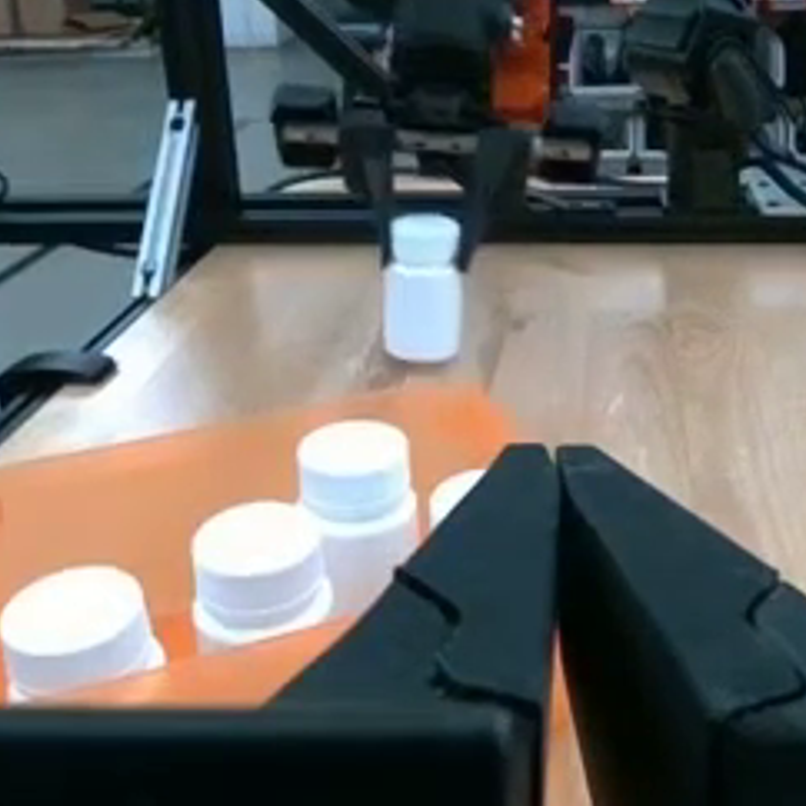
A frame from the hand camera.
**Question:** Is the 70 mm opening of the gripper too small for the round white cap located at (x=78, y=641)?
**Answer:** No.

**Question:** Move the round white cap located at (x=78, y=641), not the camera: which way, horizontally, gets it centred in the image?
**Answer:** right

